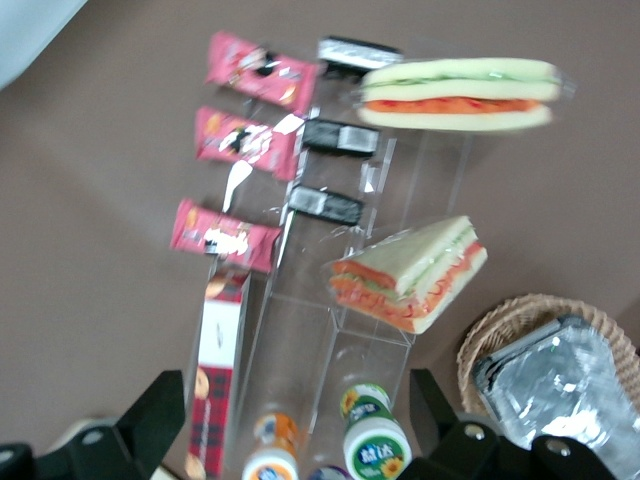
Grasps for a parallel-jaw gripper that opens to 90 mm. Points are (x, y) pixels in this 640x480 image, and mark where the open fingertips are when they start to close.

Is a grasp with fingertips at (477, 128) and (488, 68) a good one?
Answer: No

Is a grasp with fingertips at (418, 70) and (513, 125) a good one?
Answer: No

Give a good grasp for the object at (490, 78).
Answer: [[461, 155], [472, 39]]

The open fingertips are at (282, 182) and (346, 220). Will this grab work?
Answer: No

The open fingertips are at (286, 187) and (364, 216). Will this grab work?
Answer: No

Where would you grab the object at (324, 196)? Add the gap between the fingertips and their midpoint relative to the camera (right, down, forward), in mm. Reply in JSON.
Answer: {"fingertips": [[310, 227], [332, 179]], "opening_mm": 56, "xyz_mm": [-3, -39, 405]}

